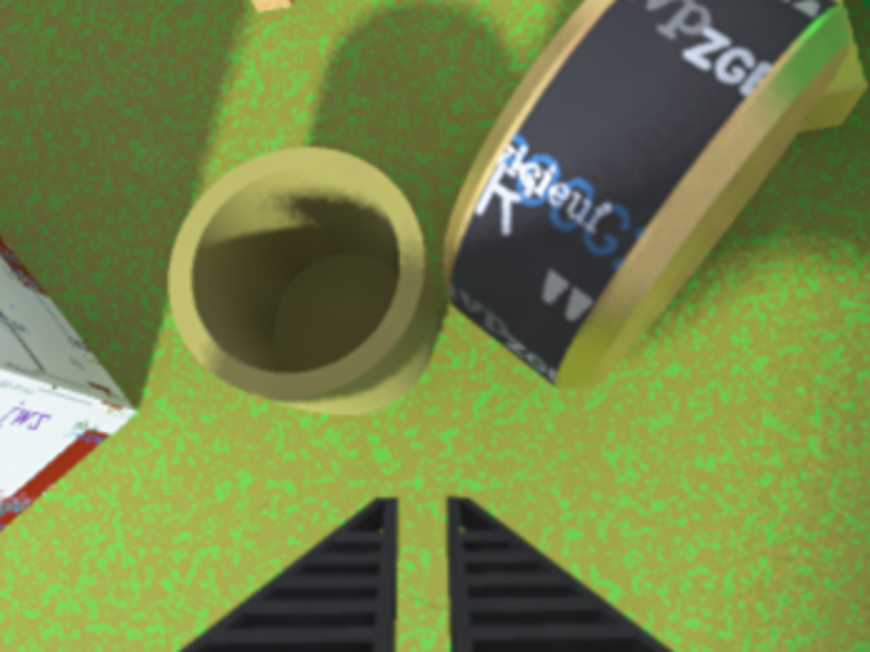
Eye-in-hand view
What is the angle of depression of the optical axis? 74 deg
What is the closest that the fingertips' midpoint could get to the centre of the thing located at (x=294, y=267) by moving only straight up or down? 5.1 cm
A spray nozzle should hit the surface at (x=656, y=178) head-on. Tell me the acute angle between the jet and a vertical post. 23 deg
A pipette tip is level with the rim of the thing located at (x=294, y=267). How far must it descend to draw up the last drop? 4.3 cm
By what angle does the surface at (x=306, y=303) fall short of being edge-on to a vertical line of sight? 90 deg
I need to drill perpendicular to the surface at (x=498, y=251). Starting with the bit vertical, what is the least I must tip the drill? 55 deg
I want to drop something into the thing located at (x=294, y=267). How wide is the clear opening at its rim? 4.1 cm
